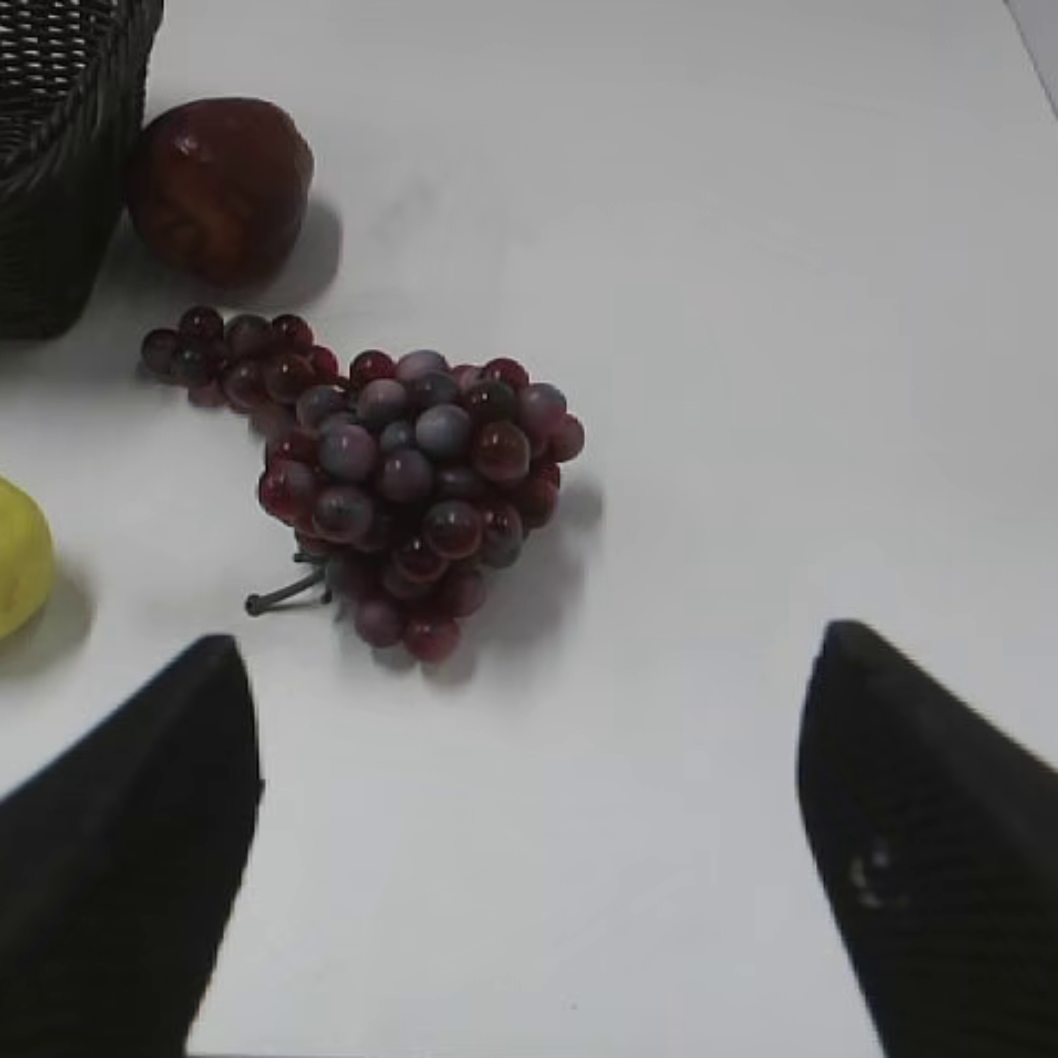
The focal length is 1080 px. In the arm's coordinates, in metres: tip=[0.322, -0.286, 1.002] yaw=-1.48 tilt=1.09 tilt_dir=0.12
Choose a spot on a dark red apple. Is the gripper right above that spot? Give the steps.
Dark red apple: pixel (222, 184)
Going straight down, the gripper lands: below the picture
Error right in the picture: about -0.123 m
Error up in the picture: about 0.303 m
Picture right, in the arm's axes = (cos(yaw), sin(yaw)) = (cos(-1.48), sin(-1.48)) = (0.091, -0.996)
Picture up, in the arm's axes = (-sin(yaw), cos(yaw)) = (0.996, 0.091)
Move = error right * picture right + error up * picture up = -0.123 * (0.091, -0.996) + 0.303 * (0.996, 0.091) = (0.291, 0.150) m
New position = tip + move = (0.322, -0.286) + (0.291, 0.150) = (0.613, -0.136) m
Length of the move = sqrt(0.291^2 + 0.150^2) = 0.327 m
Lined up (within 0.02 m)? 0.327 >= 0.02, so no
